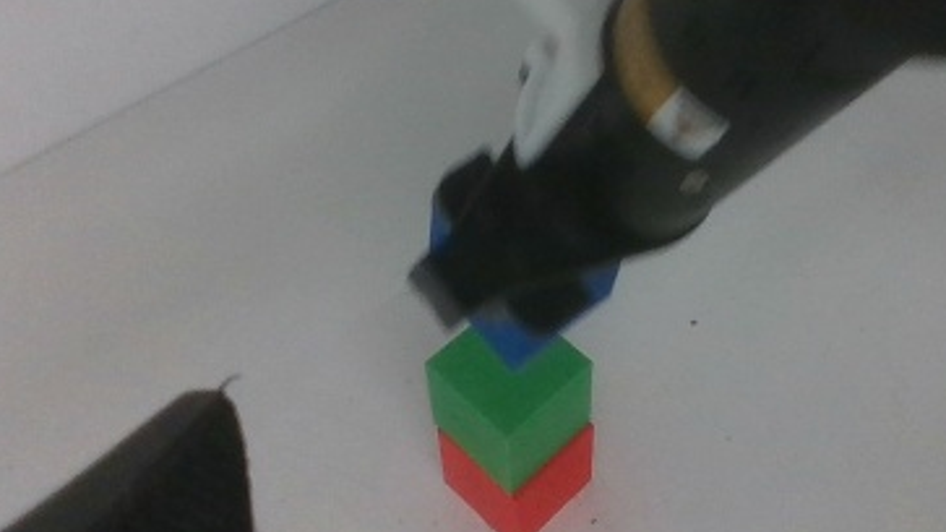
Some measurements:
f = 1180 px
The left/right gap between the gripper fingers and the green cube measures 1.0 inches to the left.
Depth-wise, along the approach, the green cube lies in front of the fingers by 11.8 inches.
